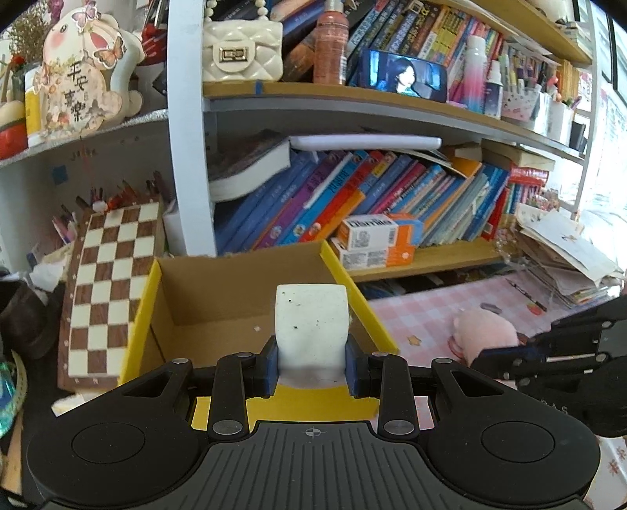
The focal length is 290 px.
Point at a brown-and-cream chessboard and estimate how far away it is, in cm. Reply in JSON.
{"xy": [110, 286], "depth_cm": 31.2}
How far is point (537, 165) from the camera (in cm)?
55.9
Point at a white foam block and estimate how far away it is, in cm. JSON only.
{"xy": [312, 326], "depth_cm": 13.9}
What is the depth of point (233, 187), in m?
0.38
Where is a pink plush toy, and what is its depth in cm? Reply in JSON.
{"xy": [482, 330], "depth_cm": 33.1}
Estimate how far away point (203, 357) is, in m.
0.36
